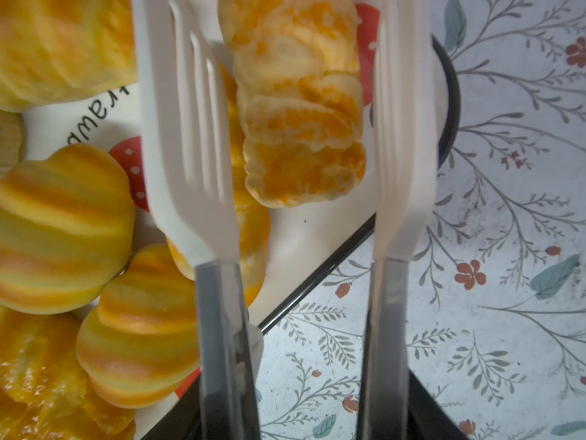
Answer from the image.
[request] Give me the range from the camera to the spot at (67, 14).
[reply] The depth is 11.2 centimeters.
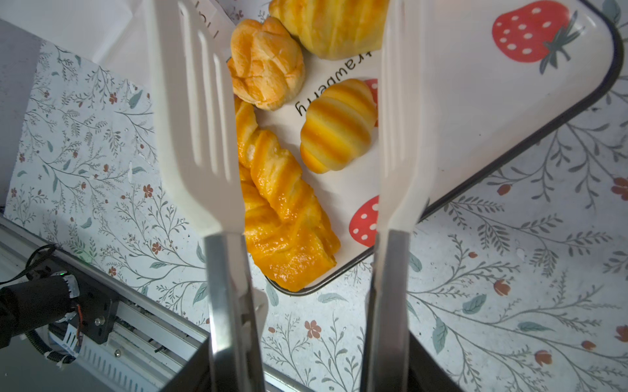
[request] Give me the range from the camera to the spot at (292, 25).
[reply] The depth is 22.1 centimeters.
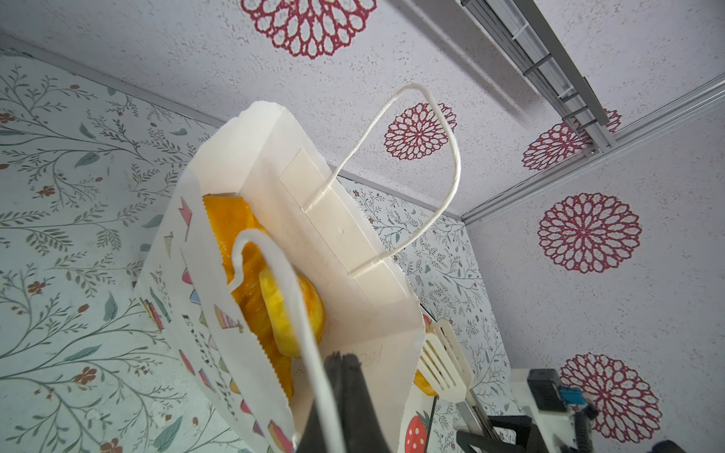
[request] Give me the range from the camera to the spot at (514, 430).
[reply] The depth is 32.5 centimeters.
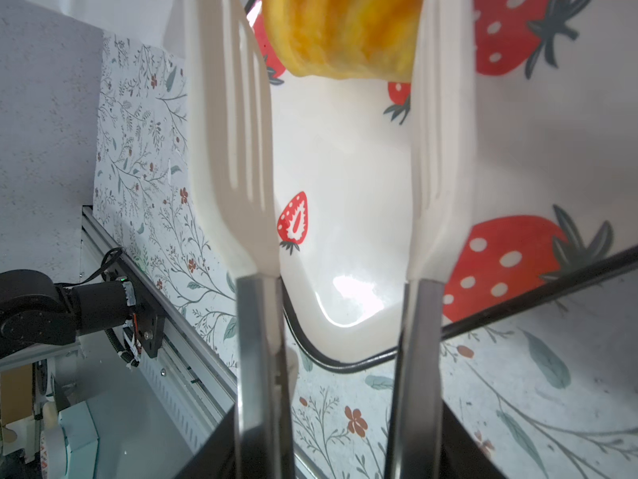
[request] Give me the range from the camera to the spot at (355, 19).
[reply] The depth is 10.2 centimeters.
